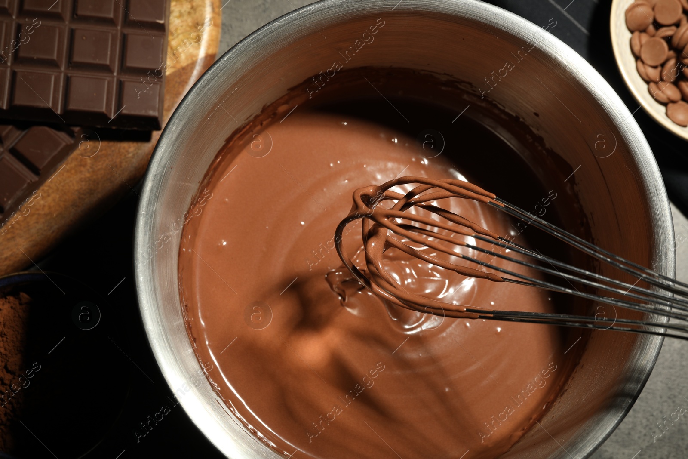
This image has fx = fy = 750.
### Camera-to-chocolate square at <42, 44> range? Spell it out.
Thirty centimetres.

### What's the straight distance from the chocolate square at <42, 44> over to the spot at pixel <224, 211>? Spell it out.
Eleven centimetres.

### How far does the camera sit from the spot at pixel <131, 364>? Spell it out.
Thirty-one centimetres.

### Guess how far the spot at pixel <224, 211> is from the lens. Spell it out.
Twenty-seven centimetres.

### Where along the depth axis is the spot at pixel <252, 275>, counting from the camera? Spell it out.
Twenty-seven centimetres.

